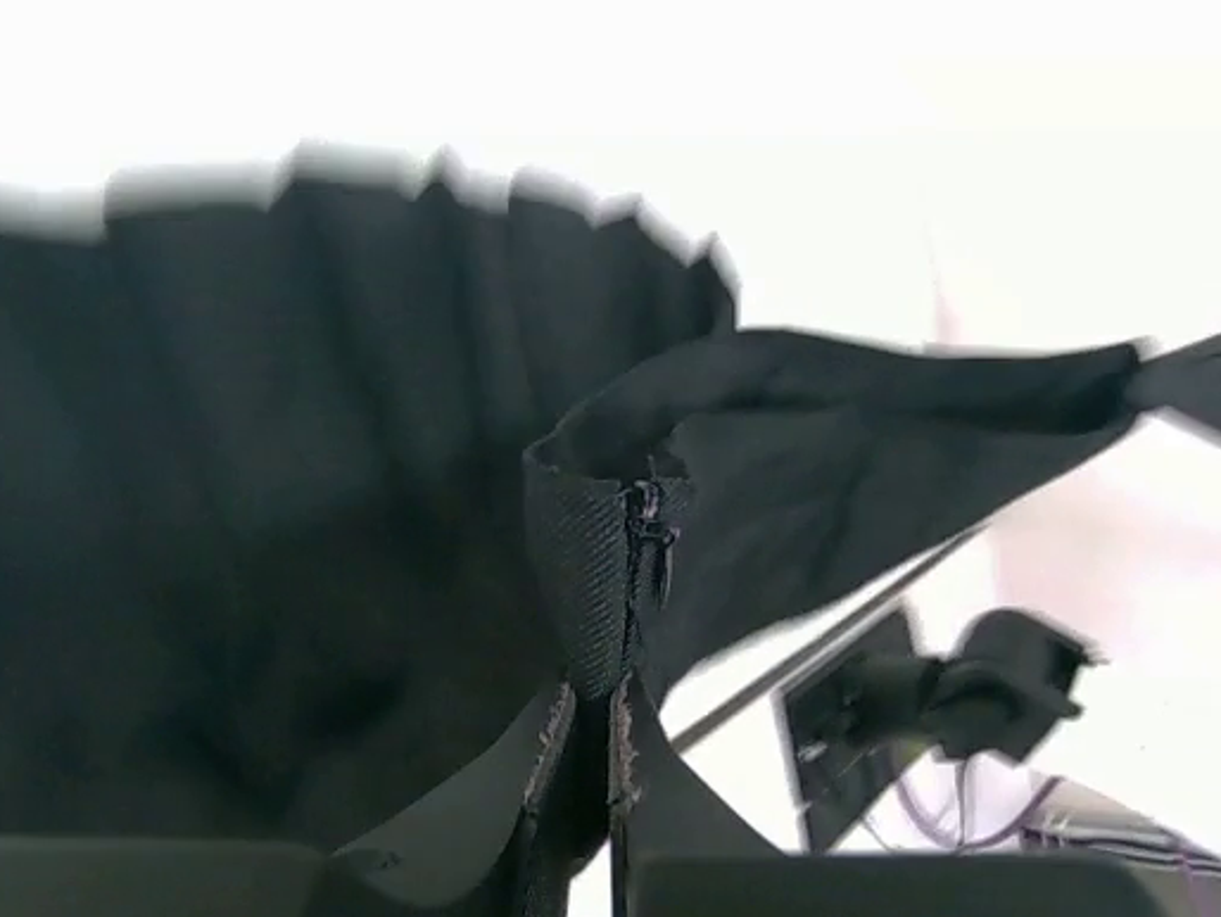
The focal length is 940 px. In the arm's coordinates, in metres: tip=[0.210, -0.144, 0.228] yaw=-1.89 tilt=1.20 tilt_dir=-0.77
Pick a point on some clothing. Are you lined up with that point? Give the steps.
Clothing: at (231, 469)
Going straight down, the gripper lands at: (124, 673)
Offset right in the picture: about 0.025 m
Offset up in the picture: about 0.066 m
Picture right, in the arm's axes = (cos(yaw), sin(yaw)) = (cos(-1.89), sin(-1.89)) = (-0.314, -0.949)
Picture up, in the arm's axes = (-sin(yaw), cos(yaw)) = (0.949, -0.314)
Move = offset right * picture right + offset up * picture up = 0.025 * (-0.314, -0.949) + 0.066 * (0.949, -0.314) = (0.055, -0.044) m
Goal = tip + move = (0.210, -0.144) + (0.055, -0.044) = (0.265, -0.188) m
Length of the move = sqrt(0.055^2 + (-0.044)^2) = 0.070 m
Lined up (within 0.02 m)? 0.070 >= 0.02, so no
